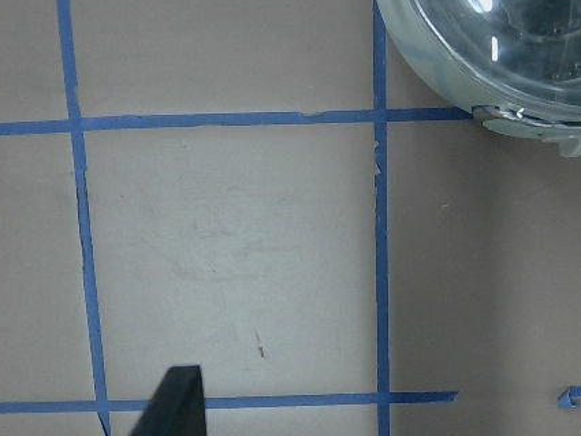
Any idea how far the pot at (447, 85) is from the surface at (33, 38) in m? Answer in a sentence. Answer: I get 0.318 metres.
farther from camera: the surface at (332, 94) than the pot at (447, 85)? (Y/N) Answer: Y.
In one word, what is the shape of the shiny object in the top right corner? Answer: Round
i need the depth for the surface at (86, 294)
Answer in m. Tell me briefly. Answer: Close to 0.541 metres.
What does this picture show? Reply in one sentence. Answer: A pale, scuffed surface is marked into a grid with blue tape, with part of a shiny rounded object at the top right and a dark shape at the bottom edge.
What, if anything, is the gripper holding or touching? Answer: Nothing that can be seen
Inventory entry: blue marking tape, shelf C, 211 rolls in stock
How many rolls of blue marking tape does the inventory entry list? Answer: 211 rolls
